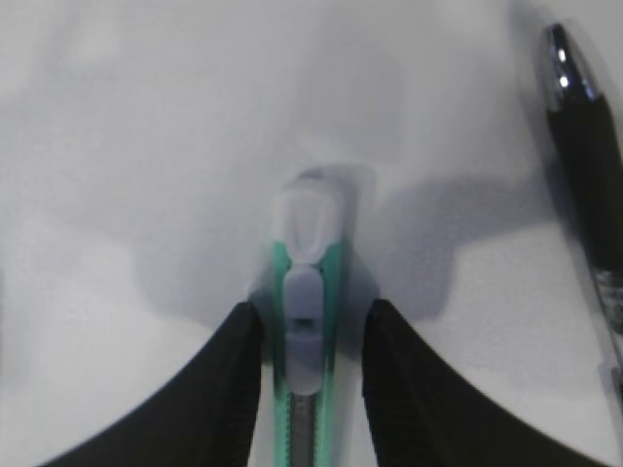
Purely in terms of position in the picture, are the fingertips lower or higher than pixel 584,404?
Higher.
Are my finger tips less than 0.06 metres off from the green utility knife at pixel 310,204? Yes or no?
Yes.
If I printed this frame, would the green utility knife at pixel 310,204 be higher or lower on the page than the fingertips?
Higher.
